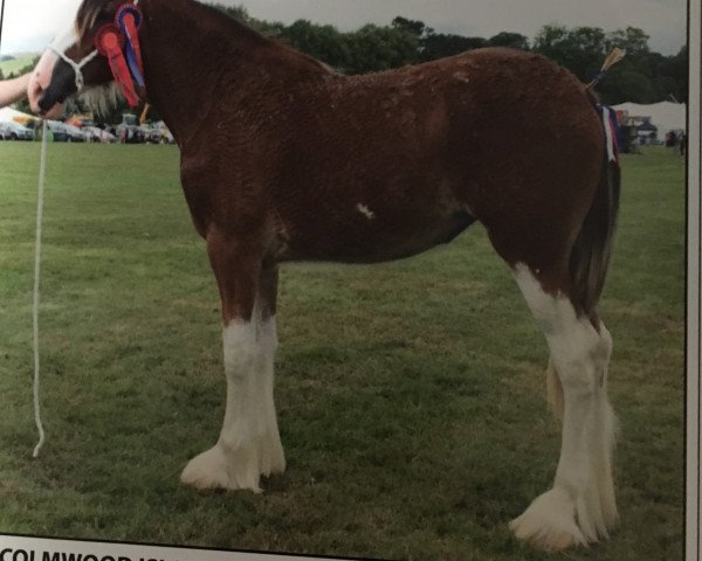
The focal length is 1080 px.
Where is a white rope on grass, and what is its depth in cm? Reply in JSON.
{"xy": [36, 281], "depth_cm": 407.1}
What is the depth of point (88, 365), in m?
4.00
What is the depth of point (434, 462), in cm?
374.5
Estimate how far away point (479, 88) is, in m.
3.65
